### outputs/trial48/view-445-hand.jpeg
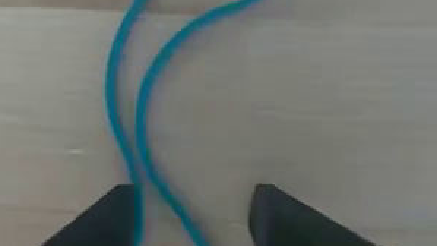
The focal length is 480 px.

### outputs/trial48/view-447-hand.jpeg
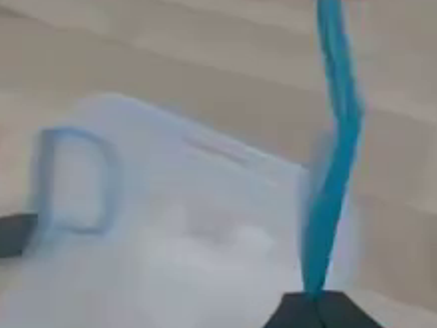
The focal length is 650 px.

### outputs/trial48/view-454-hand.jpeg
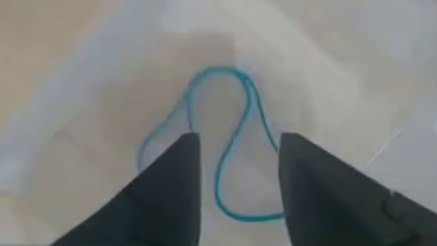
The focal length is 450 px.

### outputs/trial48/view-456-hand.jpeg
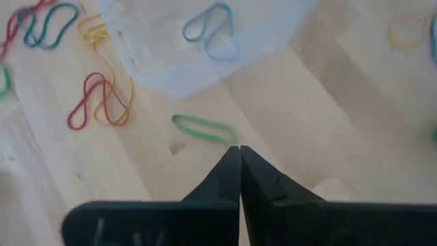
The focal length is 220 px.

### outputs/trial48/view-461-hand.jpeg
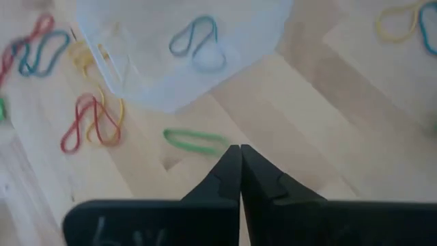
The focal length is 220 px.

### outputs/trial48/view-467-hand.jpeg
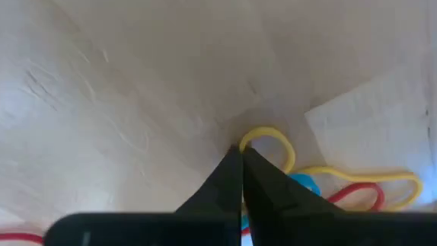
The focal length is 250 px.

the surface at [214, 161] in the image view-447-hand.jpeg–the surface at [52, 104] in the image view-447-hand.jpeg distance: 0.11 meters
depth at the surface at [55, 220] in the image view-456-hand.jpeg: 0.25 meters
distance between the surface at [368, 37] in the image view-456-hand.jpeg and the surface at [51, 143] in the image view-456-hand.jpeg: 0.41 meters
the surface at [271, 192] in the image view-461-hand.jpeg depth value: 0.06 meters
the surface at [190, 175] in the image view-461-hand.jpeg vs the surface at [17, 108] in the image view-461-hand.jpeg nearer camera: the surface at [190, 175] in the image view-461-hand.jpeg
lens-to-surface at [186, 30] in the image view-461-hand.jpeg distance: 0.29 meters
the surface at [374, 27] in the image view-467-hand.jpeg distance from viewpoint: 0.08 meters
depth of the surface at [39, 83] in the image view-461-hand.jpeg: 0.31 meters
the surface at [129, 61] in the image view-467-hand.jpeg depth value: 0.08 meters
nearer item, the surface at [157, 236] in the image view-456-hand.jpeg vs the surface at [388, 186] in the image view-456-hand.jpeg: the surface at [157, 236] in the image view-456-hand.jpeg
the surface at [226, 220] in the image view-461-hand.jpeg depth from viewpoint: 0.03 meters
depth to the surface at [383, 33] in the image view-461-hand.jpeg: 0.25 meters
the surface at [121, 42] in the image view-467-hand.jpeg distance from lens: 0.07 meters
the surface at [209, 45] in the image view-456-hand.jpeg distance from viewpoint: 0.28 meters
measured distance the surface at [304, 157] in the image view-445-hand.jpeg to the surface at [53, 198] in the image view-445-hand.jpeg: 0.06 meters
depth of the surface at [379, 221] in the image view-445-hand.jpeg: 0.11 meters
